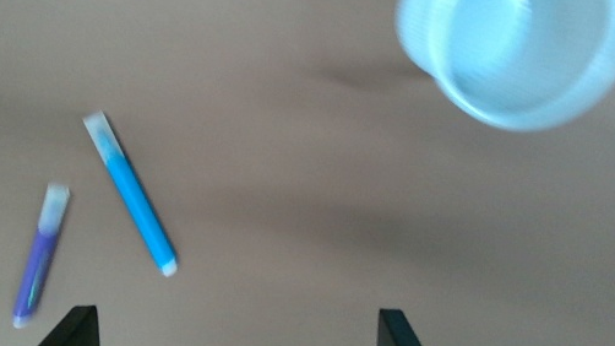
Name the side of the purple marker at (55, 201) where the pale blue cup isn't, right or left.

Left.

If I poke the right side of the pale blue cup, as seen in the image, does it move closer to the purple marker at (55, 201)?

Yes.

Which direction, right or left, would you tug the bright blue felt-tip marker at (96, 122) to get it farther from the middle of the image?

Left.

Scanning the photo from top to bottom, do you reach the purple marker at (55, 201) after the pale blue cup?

Yes.

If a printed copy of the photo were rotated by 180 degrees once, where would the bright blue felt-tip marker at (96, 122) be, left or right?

Right.

